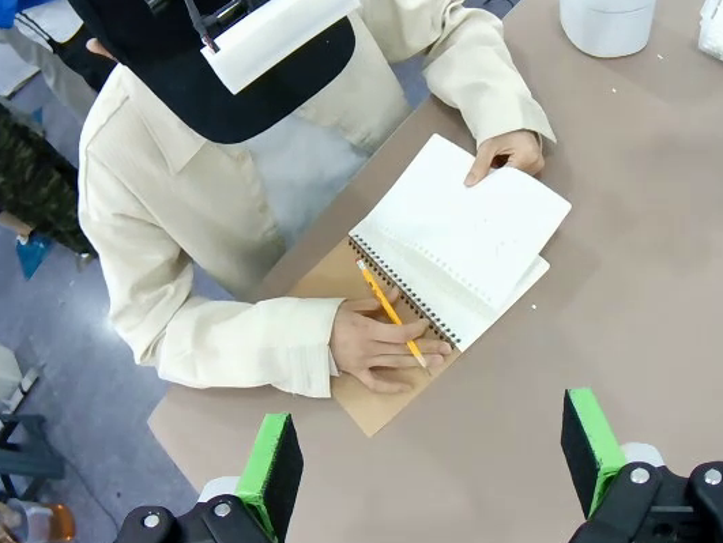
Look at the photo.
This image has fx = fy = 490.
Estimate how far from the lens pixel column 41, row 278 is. approximately 2037 mm
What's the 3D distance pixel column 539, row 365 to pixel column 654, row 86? approximately 417 mm
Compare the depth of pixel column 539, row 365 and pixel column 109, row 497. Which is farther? pixel column 109, row 497
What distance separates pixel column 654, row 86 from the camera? approximately 559 mm
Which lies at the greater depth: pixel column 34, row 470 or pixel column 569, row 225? pixel column 34, row 470
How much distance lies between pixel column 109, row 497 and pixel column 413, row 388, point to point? approximately 1613 mm
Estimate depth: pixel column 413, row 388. approximately 530 mm
